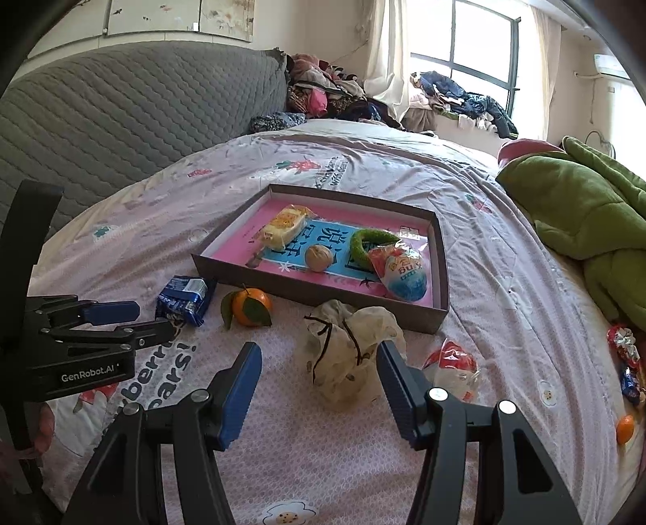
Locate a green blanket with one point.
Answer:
(585, 218)

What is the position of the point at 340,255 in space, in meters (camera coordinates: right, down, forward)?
(0.025, -0.034, 0.319)

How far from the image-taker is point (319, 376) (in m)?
0.164

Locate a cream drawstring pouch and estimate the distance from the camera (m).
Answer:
[347, 347], 0.168 m

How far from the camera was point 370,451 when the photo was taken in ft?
0.477

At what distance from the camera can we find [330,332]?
170mm

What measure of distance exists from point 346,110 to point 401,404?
6.382ft

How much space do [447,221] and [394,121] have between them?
1.937m

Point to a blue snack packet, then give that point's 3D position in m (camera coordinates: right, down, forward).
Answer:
(184, 299), at (-0.142, 0.017, 0.230)

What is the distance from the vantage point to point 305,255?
29.0 cm

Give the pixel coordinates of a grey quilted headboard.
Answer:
(120, 117)

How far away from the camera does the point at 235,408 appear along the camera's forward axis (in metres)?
0.076

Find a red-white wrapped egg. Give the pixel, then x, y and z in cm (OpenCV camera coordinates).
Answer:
[451,365], at (9.5, 6.0, 15.4)

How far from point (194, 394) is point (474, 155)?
148.2cm

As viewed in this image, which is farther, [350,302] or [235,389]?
[350,302]

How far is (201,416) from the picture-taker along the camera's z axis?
65 millimetres

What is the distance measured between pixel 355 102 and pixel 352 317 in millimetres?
1927

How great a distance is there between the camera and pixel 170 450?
0.420ft

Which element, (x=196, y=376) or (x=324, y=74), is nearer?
(x=196, y=376)

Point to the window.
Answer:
(482, 35)

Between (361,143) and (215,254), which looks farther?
(361,143)

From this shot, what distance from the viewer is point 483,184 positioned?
1.791 ft

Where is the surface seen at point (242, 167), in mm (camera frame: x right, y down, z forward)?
(-198, -292, 563)
